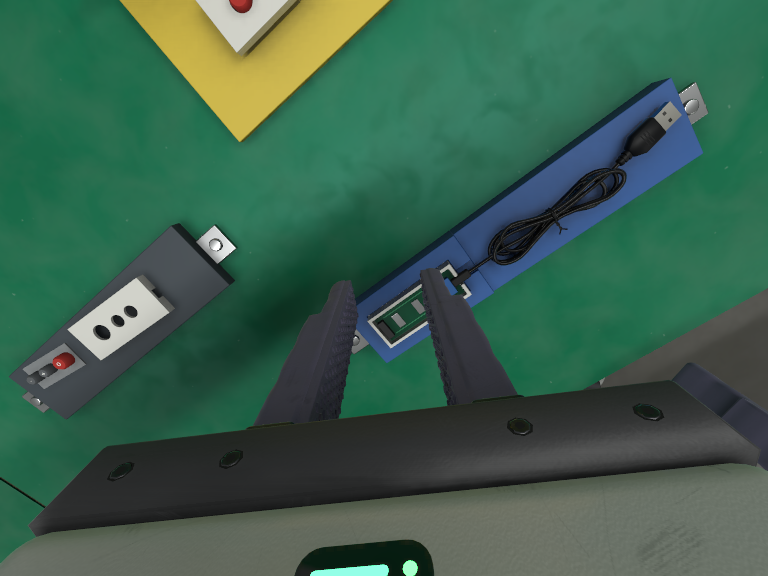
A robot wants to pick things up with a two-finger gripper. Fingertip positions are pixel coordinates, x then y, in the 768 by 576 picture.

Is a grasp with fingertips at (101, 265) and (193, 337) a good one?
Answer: Yes

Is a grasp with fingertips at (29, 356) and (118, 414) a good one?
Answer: No

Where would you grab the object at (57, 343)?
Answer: [[86, 286], [165, 355]]

